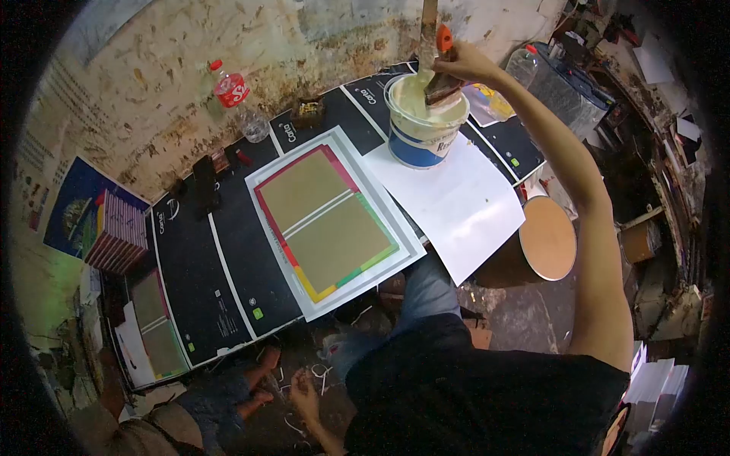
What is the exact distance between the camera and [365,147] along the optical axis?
0.629 metres

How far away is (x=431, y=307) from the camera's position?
0.563 m

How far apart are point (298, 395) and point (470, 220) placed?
61.1 cm

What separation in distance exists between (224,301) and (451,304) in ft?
2.009

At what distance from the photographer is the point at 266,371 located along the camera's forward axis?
110.5cm

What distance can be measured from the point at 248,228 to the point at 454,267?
562 millimetres

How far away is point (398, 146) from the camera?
0.567m

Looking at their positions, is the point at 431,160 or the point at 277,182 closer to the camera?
the point at 431,160

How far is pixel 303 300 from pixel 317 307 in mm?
37

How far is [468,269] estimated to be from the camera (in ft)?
1.876

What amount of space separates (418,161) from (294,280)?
16.96 inches

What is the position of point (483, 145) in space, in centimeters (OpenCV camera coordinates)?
(36.9, -25.4, 62.7)

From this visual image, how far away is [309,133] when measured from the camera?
2.165 ft

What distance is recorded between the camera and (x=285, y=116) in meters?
0.700

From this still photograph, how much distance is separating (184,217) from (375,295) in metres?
1.064

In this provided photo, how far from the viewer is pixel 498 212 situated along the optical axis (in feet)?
1.886

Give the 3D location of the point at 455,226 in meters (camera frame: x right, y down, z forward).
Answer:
(0.234, -0.002, 0.568)

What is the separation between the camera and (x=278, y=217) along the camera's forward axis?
0.613 m

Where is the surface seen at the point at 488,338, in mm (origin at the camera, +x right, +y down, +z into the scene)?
(393, 355, 604)
